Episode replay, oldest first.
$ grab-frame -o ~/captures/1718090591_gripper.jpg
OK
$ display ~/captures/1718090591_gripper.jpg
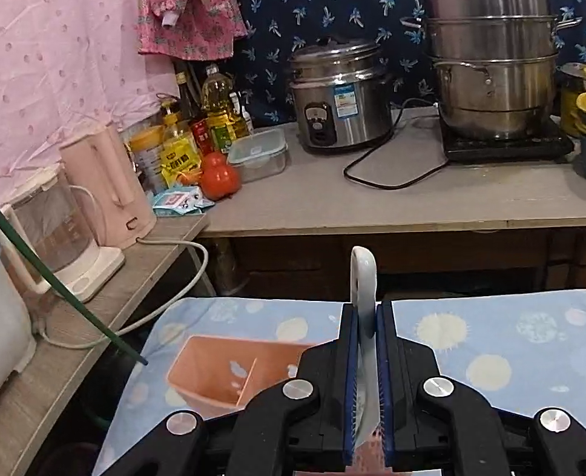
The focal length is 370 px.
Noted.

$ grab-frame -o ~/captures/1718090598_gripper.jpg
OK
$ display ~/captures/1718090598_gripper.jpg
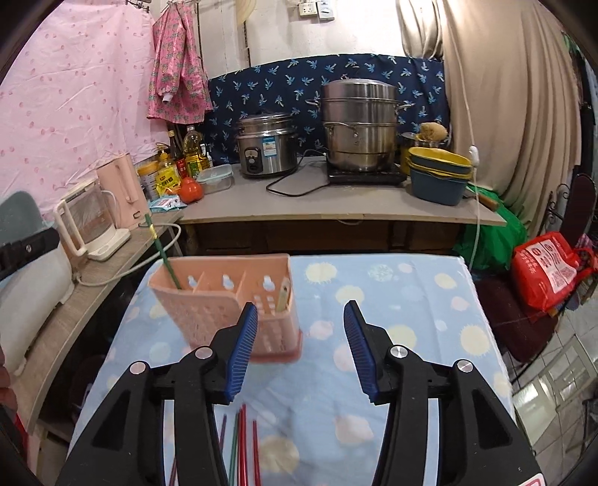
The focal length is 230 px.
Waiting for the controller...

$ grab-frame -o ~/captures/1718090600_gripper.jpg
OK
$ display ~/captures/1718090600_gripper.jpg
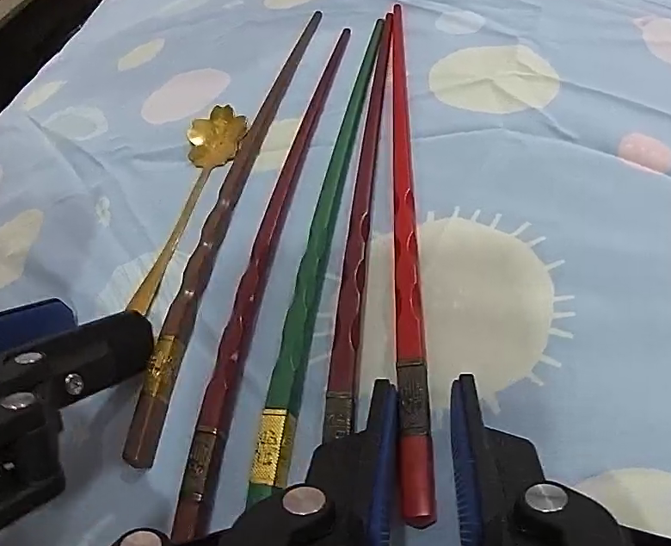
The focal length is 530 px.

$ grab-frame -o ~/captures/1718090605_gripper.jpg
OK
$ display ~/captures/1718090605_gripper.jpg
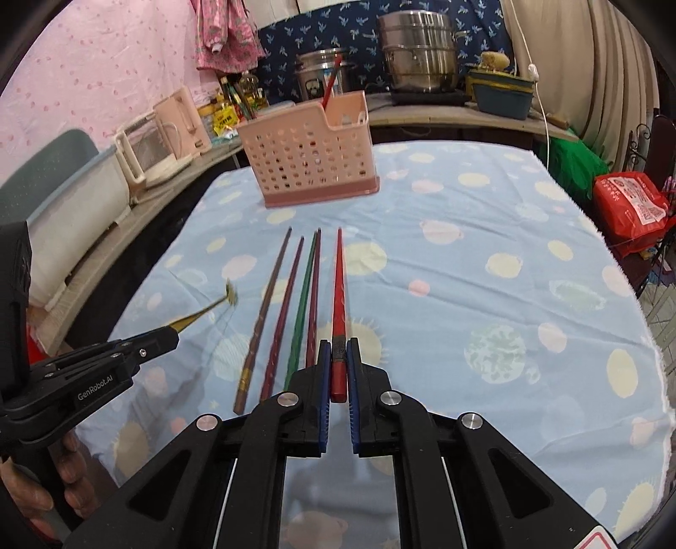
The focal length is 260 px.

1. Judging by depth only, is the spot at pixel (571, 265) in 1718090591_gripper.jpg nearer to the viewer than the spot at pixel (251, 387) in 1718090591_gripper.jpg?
No
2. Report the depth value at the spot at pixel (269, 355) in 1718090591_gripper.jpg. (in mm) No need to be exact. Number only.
309
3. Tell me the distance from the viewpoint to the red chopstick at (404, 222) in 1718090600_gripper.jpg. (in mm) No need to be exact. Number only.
160
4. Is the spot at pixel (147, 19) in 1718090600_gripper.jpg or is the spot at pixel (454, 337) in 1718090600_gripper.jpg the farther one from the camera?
spot at pixel (147, 19) in 1718090600_gripper.jpg
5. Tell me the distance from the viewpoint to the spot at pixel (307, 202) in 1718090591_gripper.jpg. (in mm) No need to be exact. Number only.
740
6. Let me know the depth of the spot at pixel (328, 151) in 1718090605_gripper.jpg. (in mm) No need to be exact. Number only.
325
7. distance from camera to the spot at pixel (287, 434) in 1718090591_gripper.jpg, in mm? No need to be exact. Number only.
70
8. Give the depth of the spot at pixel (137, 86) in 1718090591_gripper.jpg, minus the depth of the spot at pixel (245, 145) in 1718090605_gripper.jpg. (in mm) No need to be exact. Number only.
702
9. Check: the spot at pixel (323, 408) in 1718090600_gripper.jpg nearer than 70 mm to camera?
No
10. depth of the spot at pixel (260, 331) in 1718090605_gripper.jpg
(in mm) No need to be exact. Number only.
230
